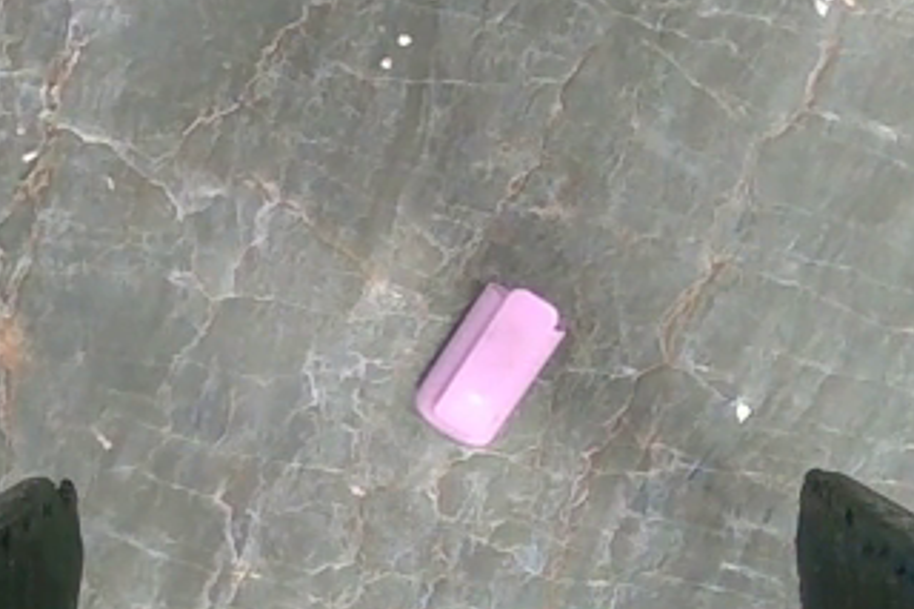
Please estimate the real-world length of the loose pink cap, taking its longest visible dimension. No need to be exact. roughly 4 centimeters
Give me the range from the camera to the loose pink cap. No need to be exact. roughly 31 centimeters
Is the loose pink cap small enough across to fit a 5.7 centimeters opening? yes
